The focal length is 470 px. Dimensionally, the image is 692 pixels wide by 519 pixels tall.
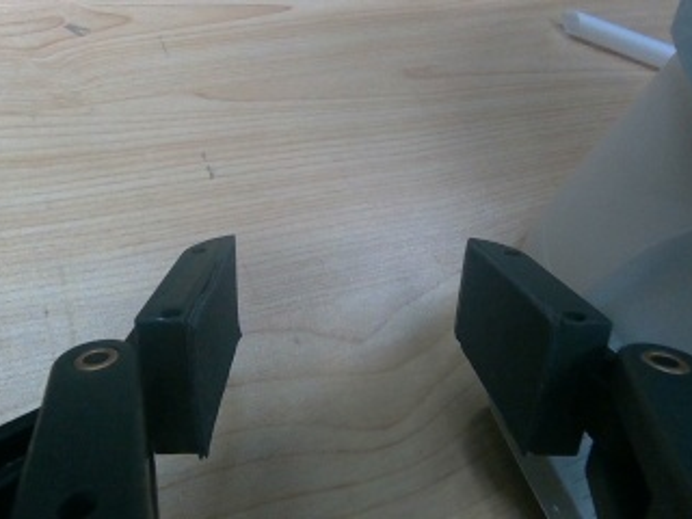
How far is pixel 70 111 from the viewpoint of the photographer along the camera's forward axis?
0.157 meters

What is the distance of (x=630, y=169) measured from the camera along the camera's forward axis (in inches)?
4.32

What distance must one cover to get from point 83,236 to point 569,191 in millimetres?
133

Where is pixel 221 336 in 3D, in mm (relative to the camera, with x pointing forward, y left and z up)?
(90, 24, -15)

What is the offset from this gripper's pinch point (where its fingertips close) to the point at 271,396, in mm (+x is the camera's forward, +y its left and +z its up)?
(10, 20, -29)

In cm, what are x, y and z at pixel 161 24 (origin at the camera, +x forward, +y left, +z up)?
(19.0, 7.8, 9.9)

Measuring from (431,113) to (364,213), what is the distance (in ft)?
0.209

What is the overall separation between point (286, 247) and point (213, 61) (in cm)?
9.2

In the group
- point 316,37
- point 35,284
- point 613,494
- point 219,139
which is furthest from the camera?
point 316,37

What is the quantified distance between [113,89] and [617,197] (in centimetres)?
16.5

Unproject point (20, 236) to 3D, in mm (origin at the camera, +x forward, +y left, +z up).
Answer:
(130, 96, 7)

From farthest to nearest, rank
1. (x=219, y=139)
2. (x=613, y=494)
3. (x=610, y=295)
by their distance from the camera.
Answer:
(x=219, y=139), (x=610, y=295), (x=613, y=494)

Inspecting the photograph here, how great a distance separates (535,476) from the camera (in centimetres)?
10.2

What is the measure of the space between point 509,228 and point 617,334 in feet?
0.277

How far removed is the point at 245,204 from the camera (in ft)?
0.504

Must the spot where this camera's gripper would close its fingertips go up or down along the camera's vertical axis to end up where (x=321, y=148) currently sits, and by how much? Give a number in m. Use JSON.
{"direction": "up", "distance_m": 0.049}

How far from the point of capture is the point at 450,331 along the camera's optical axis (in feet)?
0.482

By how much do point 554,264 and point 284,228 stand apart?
80 mm

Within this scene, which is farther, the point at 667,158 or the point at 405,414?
the point at 405,414

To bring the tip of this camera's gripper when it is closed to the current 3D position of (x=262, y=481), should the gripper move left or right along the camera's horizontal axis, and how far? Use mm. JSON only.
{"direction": "left", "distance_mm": 20}

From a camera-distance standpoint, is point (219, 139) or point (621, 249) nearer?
point (621, 249)

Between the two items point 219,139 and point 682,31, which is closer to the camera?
point 682,31

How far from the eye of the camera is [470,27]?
0.239 meters

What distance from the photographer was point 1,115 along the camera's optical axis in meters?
0.149

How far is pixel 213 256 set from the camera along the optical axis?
9.2 centimetres

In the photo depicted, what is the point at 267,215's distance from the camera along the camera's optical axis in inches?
6.04

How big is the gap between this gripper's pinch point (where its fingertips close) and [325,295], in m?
0.030
